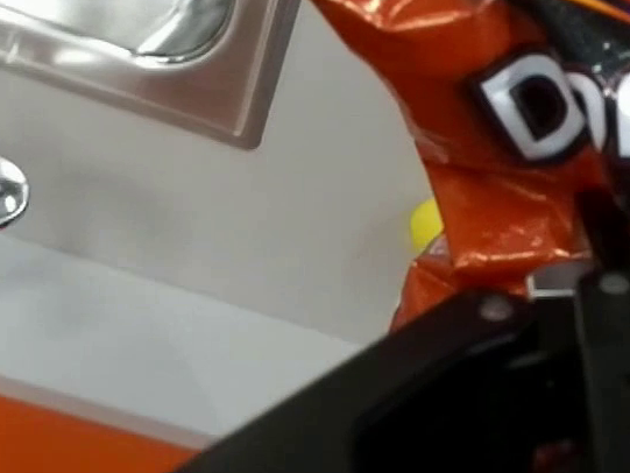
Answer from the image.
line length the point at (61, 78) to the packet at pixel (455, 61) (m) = 0.42
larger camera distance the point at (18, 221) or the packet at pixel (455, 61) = point at (18, 221)
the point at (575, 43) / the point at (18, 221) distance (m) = 0.51
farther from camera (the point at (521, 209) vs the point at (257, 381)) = point at (257, 381)
